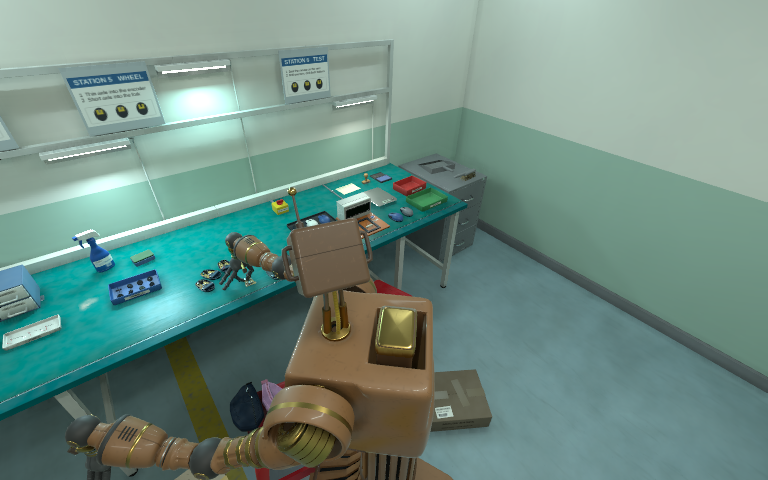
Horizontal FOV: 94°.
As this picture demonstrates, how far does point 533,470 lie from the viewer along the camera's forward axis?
183.8 centimetres

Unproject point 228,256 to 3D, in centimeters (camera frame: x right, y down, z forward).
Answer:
(-83.4, 8.9, 191.9)

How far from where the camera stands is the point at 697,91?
2004mm

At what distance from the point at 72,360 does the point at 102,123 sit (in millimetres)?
1051

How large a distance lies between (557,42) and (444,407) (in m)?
2.506

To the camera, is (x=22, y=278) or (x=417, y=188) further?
(x=417, y=188)

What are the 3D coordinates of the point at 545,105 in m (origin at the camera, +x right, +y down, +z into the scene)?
(1.218, -1.014, 2.696)

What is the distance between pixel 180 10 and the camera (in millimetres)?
1704

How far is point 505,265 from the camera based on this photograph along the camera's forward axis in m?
3.179

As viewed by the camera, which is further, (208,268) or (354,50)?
(354,50)

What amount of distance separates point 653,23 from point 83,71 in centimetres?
293.0

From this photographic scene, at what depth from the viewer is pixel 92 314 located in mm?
1569

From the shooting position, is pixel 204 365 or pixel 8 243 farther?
pixel 204 365

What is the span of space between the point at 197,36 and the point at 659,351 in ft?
11.216

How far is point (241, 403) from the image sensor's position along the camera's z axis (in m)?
1.550

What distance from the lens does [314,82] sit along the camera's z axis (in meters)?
2.214

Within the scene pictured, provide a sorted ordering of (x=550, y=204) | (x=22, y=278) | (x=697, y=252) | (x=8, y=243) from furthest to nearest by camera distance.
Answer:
1. (x=550, y=204)
2. (x=697, y=252)
3. (x=8, y=243)
4. (x=22, y=278)

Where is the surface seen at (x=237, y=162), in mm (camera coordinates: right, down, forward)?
(-911, -482, 2224)

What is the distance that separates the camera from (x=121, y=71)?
161.8 centimetres

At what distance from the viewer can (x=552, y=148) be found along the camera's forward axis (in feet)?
9.086

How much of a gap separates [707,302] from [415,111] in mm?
2438

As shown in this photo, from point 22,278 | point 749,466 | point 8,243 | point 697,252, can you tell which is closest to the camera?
point 22,278

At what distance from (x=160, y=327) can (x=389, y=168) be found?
1931 mm
